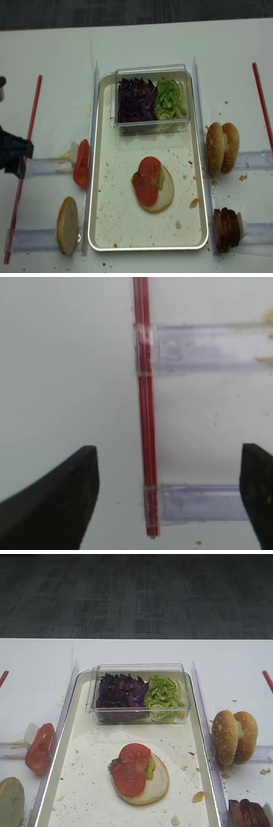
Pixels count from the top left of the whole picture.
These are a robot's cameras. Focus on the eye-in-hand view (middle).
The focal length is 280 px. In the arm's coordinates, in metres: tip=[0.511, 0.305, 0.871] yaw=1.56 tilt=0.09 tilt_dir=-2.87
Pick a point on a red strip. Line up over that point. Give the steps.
Red strip: at (145, 420)
Where the gripper would land: (170, 398)
Offset right in the image ≈ -0.021 m
Offset up in the image ≈ -0.018 m
Image right, in the arm's axes = (cos(yaw), sin(yaw)) = (cos(1.56), sin(1.56)) = (0.011, 1.000)
Image up, in the arm's axes = (-sin(yaw), cos(yaw)) = (-1.000, 0.011)
Move = offset right × image right + offset up × image up = -0.021 × (0.011, 1.000) + (-0.018) × (-1.000, 0.011) = (0.018, -0.021) m
New position = tip + move = (0.511, 0.305) + (0.018, -0.021) = (0.529, 0.284) m
Distance to move = √(0.018² + (-0.021)²) = 0.028 m
Lined up to begin with (within 0.02 m)? 0.028 ≥ 0.02, so no
